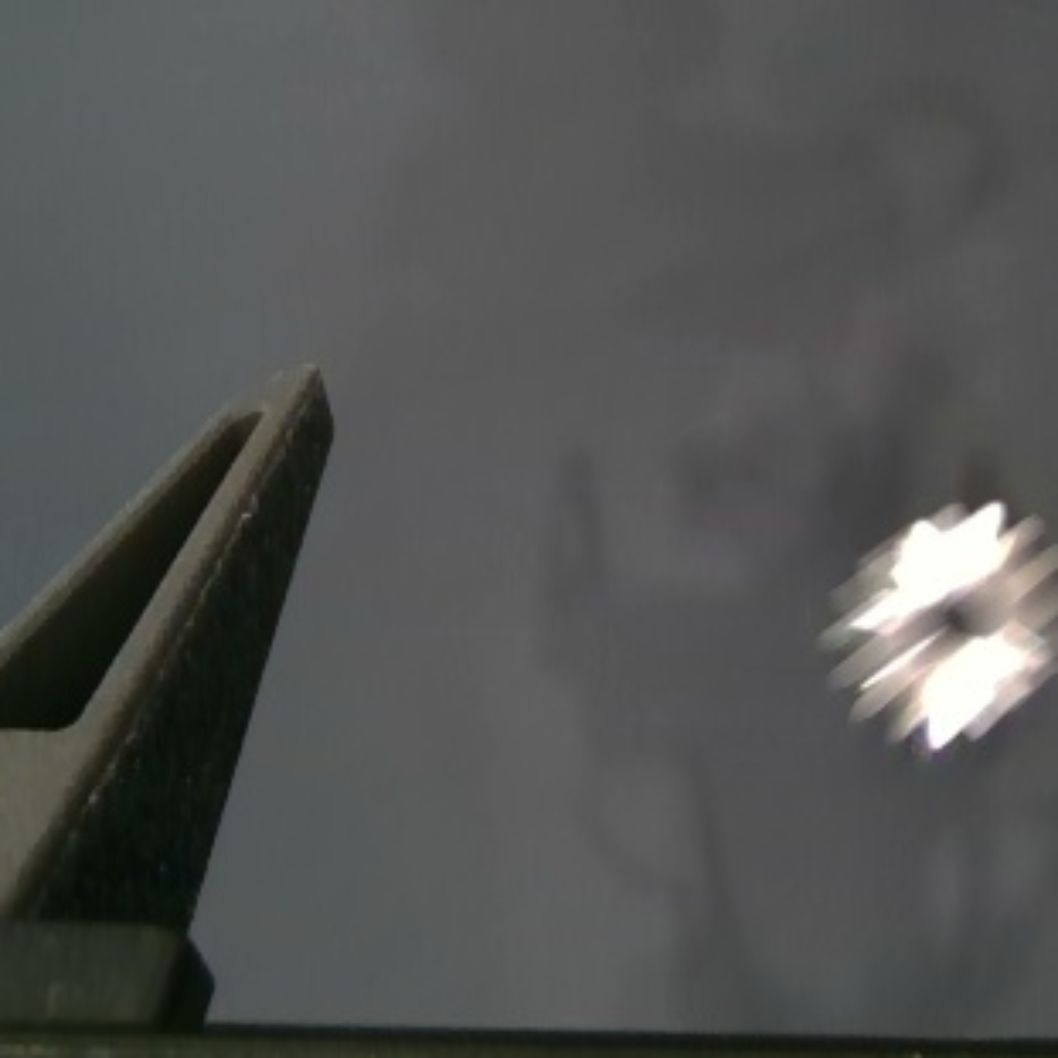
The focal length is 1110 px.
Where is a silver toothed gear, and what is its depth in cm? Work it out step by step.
Position in the image: (954, 634)
Endpoints: (856, 720), (1044, 532)
Span in pixels = sqrt((1044 - 856)**2 + (720 - 532)**2) = 266 px
Actual span ~ 7.1 cm
Distance from the camera = focal length * actual span / span in pixels = 1110 * 7.1 / 266 = 29.6 cm
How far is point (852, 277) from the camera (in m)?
0.299
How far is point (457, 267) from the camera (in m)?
0.310
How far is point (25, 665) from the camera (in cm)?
8.2
